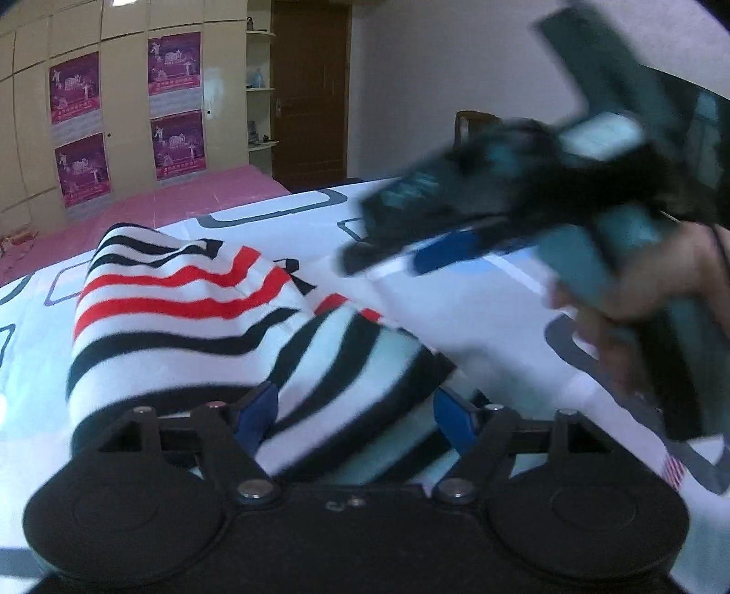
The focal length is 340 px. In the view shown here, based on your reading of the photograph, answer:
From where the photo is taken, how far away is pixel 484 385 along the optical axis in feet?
0.725

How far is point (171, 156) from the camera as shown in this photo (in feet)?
6.581

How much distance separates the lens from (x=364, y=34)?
2563mm

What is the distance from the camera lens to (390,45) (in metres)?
2.386

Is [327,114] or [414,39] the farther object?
[327,114]

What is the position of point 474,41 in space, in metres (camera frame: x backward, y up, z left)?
(-1.748, 1.918, -0.843)

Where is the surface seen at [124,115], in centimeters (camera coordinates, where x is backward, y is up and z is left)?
(-163.3, 133.4, 158.8)

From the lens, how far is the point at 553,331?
273mm

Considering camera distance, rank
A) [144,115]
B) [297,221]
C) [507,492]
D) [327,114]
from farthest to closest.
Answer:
[327,114] → [144,115] → [297,221] → [507,492]

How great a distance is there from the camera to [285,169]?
9.906ft

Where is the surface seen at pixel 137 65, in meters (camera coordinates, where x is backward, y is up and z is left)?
(-1.478, 1.659, 1.489)

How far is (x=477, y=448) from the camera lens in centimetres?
7.5

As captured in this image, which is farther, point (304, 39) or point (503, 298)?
point (304, 39)

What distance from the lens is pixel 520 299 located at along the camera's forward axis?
315mm

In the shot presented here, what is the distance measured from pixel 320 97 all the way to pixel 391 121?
759mm

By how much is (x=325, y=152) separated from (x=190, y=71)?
5.543 ft

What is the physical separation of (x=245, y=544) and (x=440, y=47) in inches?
115.86

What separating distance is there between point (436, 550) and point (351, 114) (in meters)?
3.701

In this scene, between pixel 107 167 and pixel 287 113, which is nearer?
pixel 107 167

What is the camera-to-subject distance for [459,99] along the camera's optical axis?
6.876 feet

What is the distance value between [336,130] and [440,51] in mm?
1416

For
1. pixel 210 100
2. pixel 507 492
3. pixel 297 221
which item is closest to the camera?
pixel 507 492

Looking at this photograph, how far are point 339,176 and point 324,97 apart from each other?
34.86 inches
